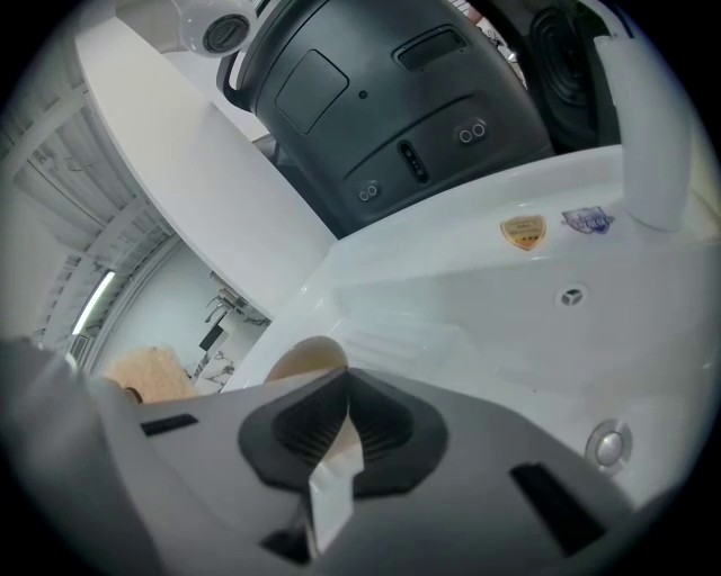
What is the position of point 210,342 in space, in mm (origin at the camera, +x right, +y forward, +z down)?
(-1091, 1051, 425)

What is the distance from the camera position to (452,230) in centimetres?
15.5

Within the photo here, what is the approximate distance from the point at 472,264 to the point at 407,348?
0.105 metres

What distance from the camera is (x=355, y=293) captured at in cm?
24.2

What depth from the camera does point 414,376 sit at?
0.144m

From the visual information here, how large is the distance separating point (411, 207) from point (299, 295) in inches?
9.17

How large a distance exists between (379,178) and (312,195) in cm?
20.2

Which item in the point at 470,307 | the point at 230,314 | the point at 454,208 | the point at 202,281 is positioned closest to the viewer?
the point at 470,307

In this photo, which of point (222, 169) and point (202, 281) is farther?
point (202, 281)

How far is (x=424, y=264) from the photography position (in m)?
0.164

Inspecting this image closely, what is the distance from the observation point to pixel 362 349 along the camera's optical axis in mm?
208

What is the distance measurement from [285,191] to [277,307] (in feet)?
0.831

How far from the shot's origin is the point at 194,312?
2.472 m

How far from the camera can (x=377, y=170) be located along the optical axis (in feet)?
0.997

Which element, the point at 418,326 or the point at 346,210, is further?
the point at 346,210

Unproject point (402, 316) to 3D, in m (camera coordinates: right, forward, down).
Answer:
(0.060, 0.195, 0.035)

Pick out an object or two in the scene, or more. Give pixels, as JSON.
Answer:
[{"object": "bowl", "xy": [299, 361]}]

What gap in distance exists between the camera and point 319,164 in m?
0.348
